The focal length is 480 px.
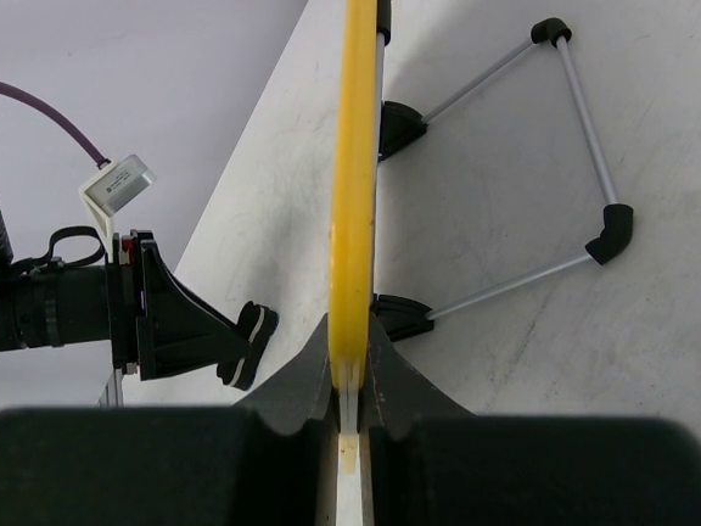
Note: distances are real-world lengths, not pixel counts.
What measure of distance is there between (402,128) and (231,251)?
0.965 feet

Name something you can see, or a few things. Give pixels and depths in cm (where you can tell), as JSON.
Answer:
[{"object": "eraser", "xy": [262, 322], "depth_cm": 39.0}, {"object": "thin wire stand", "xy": [590, 130]}]

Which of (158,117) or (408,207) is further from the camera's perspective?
(158,117)

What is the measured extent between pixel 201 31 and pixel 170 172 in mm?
209

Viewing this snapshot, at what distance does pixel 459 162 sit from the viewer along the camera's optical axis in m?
0.291

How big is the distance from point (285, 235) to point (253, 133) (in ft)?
0.903

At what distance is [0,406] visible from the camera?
0.719m

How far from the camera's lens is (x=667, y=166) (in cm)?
18.8

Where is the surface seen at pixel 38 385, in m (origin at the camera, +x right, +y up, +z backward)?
(-0.488, -0.191, -0.735)

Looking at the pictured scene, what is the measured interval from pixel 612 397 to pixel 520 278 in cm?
6.8

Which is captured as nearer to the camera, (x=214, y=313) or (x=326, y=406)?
(x=326, y=406)

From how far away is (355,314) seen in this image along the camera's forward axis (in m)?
0.082

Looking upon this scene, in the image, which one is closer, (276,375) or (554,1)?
(276,375)

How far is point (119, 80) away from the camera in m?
0.660

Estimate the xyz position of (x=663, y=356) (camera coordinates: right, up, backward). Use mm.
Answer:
(110, -33, -164)

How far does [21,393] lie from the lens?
0.728 meters

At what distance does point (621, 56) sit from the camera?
22.5 centimetres

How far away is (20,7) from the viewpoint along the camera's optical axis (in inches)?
23.25
